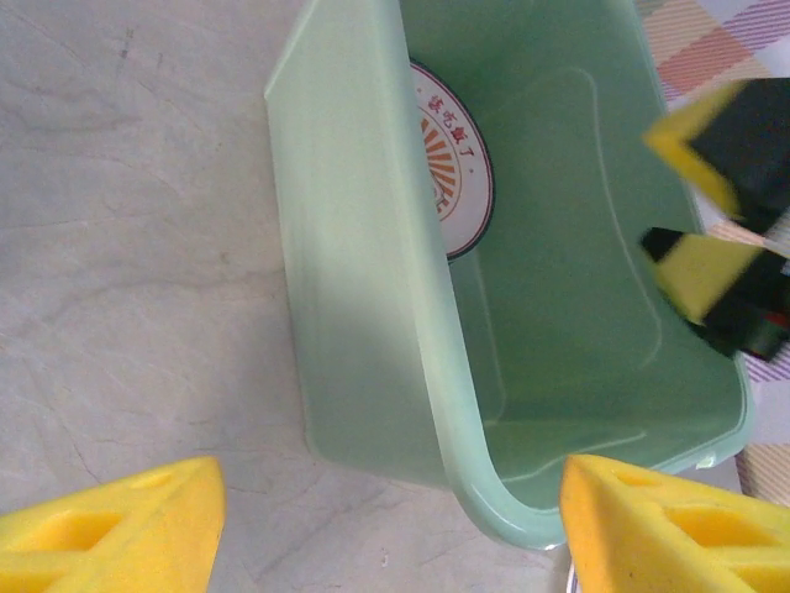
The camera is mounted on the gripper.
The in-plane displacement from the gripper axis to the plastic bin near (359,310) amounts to 1.5 cm left and 4.5 cm down.
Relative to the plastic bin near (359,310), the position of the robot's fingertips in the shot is lower.
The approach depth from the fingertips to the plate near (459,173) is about 35.8 cm.
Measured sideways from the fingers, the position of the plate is 6.3 cm right.
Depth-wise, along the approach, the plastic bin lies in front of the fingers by 15.8 cm.
